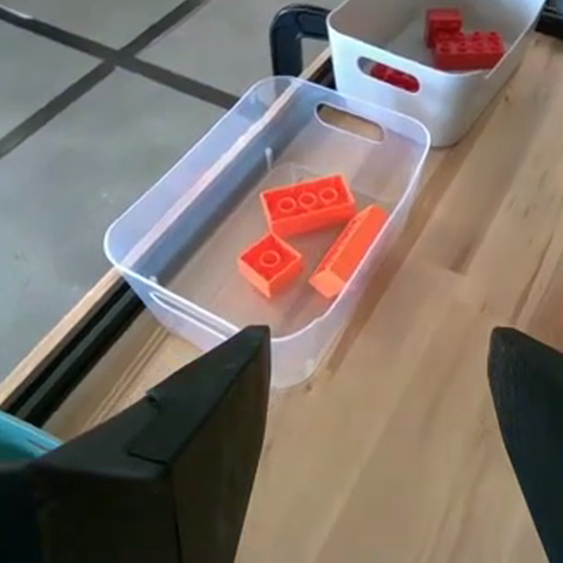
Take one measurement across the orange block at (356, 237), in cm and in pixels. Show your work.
Actual size ≈ 7.5 cm
Opposite edges: (321, 292), (377, 207)
Size in pixels = √((377 - 321)² + (292 - 207)²) = 102 px
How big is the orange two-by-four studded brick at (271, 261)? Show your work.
Actual size ≈ 3.7 cm
Opposite edges: (250, 283), (288, 245)
Size in pixels = √((288 - 250)² + (283 - 245)²) = 54 px
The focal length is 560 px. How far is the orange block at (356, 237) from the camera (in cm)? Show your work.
Distance from the camera = focal length × actual size / size in pixels = 560 × 7.5 / 102 = 41.2 cm
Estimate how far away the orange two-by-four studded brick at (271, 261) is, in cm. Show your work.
Distance from the camera = focal length × actual size / size in pixels = 560 × 3.7 / 54 = 38.4 cm
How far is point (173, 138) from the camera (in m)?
1.687
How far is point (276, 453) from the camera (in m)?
0.332
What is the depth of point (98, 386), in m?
0.357
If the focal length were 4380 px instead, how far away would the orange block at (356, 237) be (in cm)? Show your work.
Distance from the camera = focal length × actual size / size in pixels = 4380 × 7.5 / 102 = 322.1 cm
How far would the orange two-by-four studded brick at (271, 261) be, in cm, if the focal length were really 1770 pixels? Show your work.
Distance from the camera = focal length × actual size / size in pixels = 1770 × 3.7 / 54 = 121.3 cm
